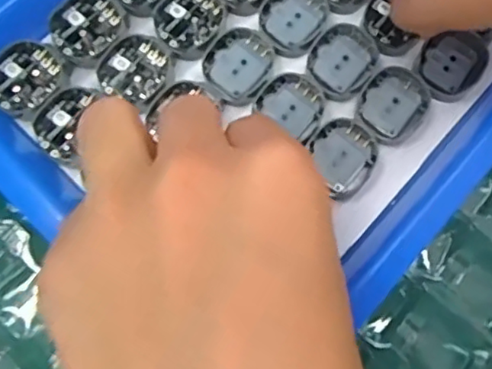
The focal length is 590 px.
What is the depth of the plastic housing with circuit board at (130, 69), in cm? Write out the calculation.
Opposite edges: (150, 36), (112, 94)
Physical size ≈ 2.6 cm
Size in pixels = √((150 - 112)² + (94 - 36)²) = 69 px
Distance = focal length × physical size / size in pixels = 590 × 2.6 / 69 = 22.2 cm
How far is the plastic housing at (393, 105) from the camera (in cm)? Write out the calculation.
Opposite edges: (369, 128), (419, 78)
Physical size ≈ 2.7 cm
Size in pixels = √((419 - 369)² + (128 - 78)²) = 71 px
Distance = focal length × physical size / size in pixels = 590 × 2.7 / 71 = 22.4 cm
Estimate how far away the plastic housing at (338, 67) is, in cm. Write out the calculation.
Opposite edges: (319, 84), (368, 36)
Physical size ≈ 2.7 cm
Size in pixels = √((368 - 319)² + (84 - 36)²) = 69 px
Distance = focal length × physical size / size in pixels = 590 × 2.7 / 69 = 23.1 cm
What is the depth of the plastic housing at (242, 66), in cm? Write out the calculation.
Opposite edges: (262, 39), (221, 98)
Physical size ≈ 2.8 cm
Size in pixels = √((262 - 221)² + (98 - 39)²) = 72 px
Distance = focal length × physical size / size in pixels = 590 × 2.8 / 72 = 22.9 cm
